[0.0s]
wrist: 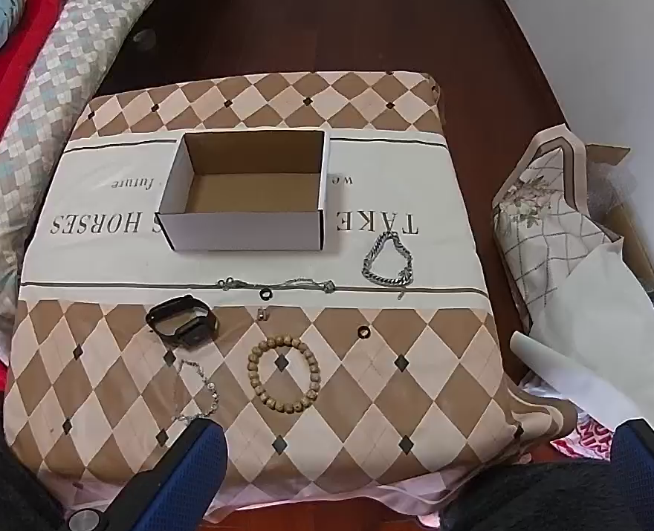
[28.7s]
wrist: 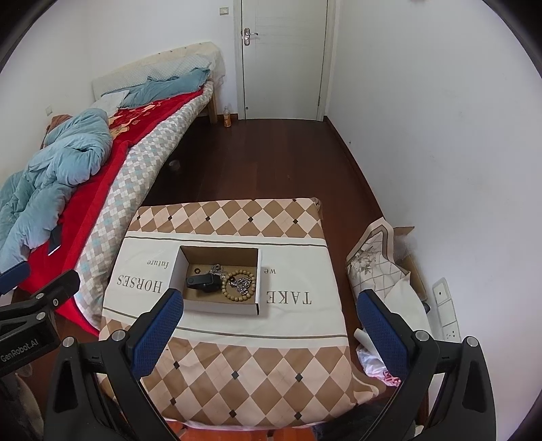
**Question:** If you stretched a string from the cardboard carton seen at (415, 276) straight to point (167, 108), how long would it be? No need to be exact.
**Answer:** ~68 inches

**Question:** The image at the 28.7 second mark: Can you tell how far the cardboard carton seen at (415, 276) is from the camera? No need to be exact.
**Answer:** ~28 inches

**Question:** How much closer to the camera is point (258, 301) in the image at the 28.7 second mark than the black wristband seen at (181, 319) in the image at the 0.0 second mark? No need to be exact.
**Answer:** 5 inches

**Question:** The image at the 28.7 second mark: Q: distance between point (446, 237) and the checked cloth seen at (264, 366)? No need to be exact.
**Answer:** ~30 inches

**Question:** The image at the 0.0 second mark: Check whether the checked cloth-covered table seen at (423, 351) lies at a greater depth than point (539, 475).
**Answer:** Yes

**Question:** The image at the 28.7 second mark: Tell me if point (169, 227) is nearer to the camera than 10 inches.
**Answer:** No

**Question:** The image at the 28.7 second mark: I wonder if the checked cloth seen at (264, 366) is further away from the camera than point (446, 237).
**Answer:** No

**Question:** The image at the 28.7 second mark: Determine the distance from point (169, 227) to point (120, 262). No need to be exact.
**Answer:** ~7 inches

